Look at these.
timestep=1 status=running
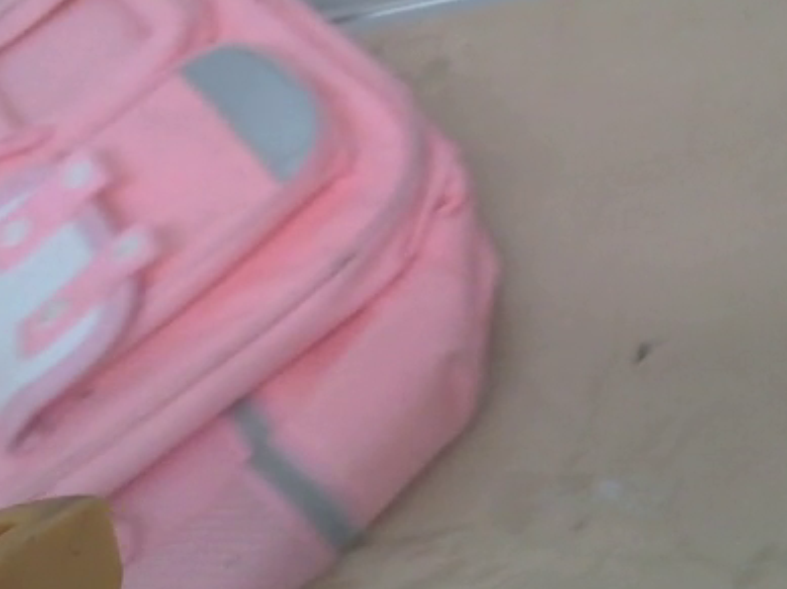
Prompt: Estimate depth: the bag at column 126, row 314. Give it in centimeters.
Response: I'd estimate 26.6 cm.

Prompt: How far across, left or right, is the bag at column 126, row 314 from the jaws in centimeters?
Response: Best guess: 13.0 cm to the left.

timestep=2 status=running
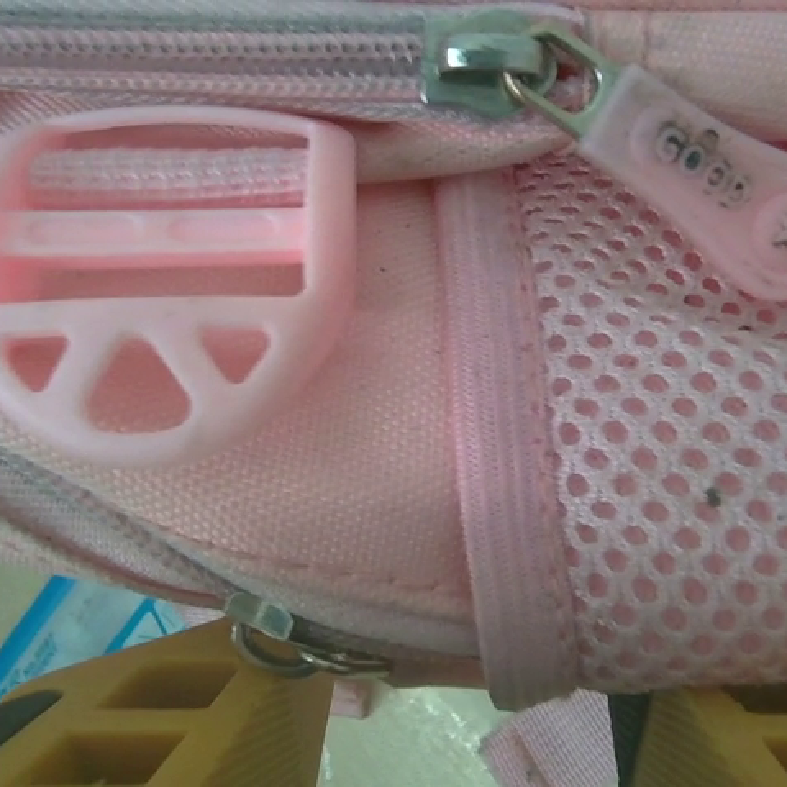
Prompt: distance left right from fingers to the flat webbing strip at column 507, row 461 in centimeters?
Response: That's 0.3 cm to the right.

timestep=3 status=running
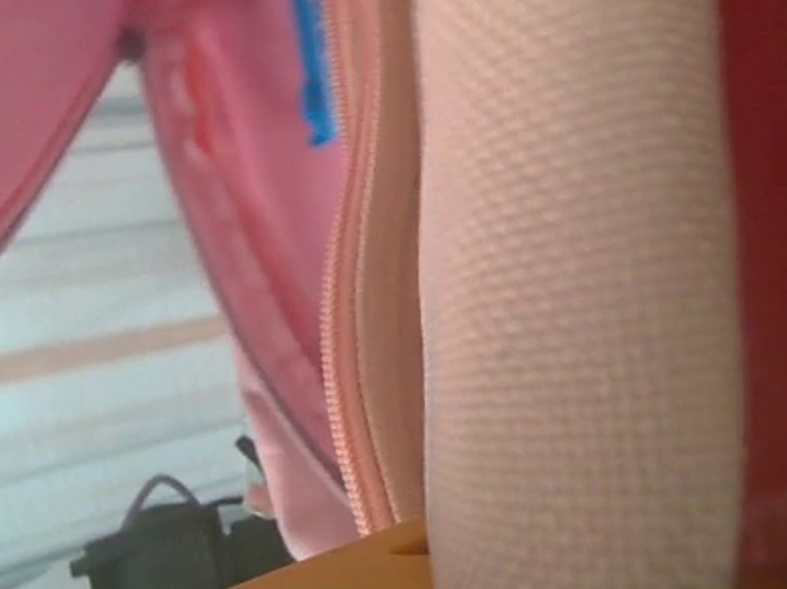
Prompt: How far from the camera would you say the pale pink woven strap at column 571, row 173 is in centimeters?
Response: Estimated at 5.4 cm.

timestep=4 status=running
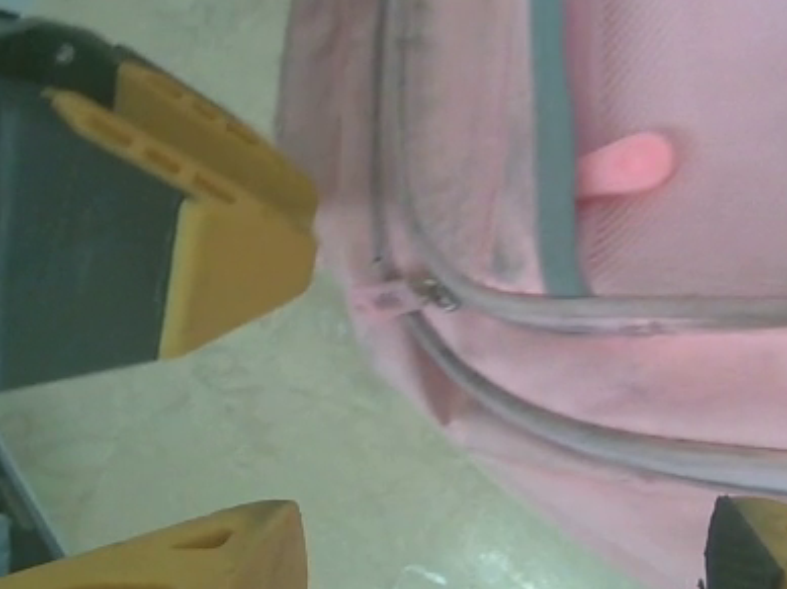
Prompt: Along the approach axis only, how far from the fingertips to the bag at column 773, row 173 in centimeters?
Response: It's 9.4 cm.

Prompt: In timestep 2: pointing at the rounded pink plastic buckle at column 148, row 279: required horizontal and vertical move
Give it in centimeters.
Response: Roughly 3.3 cm to the left and 5.3 cm up.

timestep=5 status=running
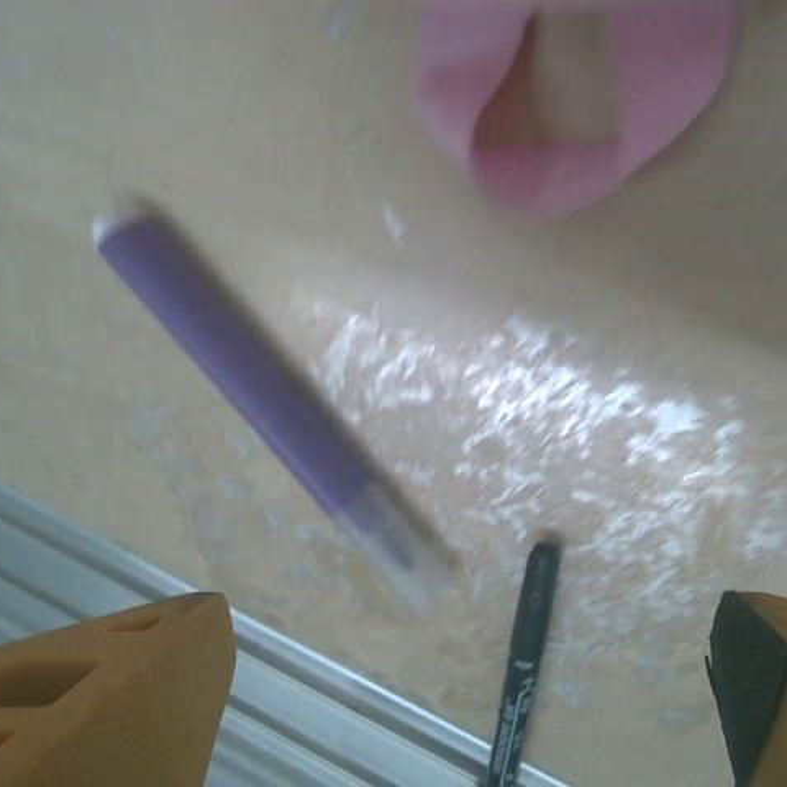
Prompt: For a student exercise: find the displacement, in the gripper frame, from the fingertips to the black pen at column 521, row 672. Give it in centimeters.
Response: Travel 1.3 cm to the right, 7.7 cm down and 5.5 cm forward.

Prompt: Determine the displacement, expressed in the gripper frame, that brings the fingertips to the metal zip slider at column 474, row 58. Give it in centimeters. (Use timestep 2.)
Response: Approximately 0.0 cm to the left, 7.3 cm up and 0.7 cm forward.

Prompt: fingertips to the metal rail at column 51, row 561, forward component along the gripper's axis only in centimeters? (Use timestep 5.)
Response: The metal rail at column 51, row 561: 11.4 cm.

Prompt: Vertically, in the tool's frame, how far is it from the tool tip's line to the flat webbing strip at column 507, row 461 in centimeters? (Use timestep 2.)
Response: Go 3.6 cm up.

